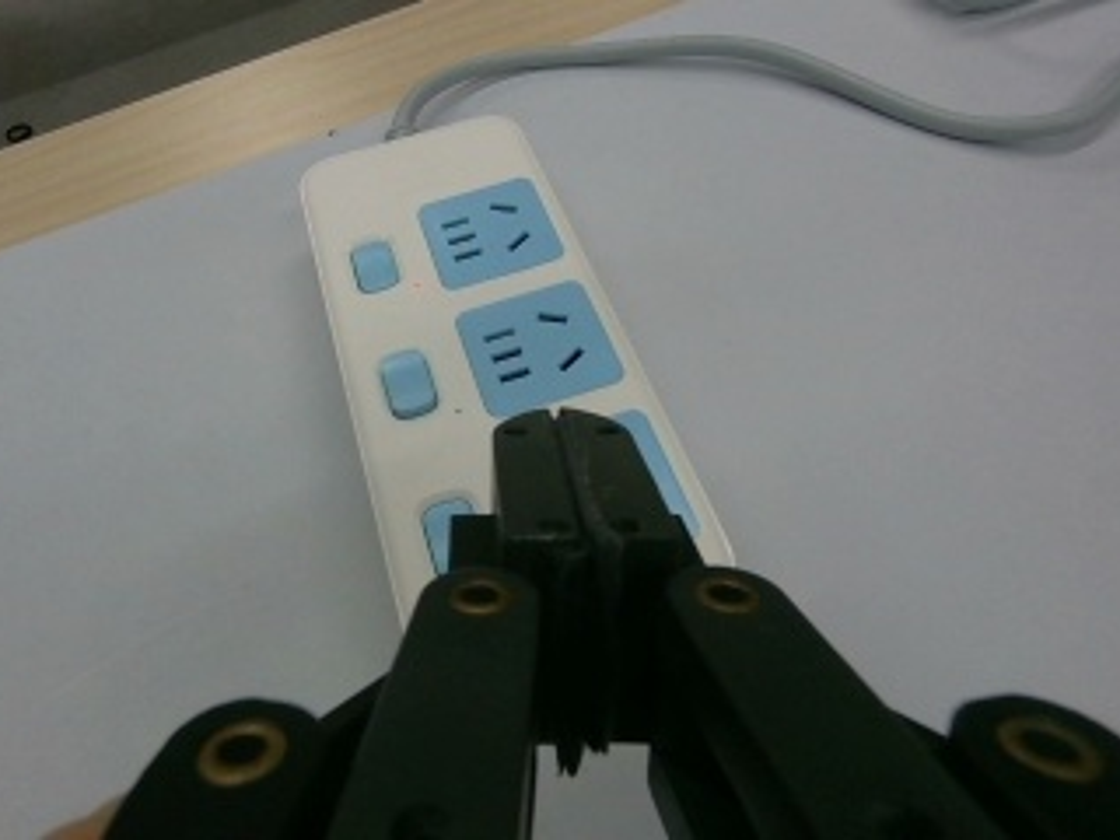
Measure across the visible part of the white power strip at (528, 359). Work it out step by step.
True size ≈ 7.0 cm
Edge pixels: (350, 404), (625, 335)
Size in pixels = sqrt((625 - 350)^2 + (404 - 335)^2) = 284 px
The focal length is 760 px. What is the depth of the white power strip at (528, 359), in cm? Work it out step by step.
Depth = focal length * true size / size in pixels = 760 * 7.0 / 284 = 18.7 cm
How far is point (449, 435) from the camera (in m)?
0.18
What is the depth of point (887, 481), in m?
0.19
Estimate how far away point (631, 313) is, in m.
0.23
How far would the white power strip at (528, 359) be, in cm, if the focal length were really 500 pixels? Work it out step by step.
Depth = focal length * true size / size in pixels = 500 * 7.0 / 284 = 12.3 cm
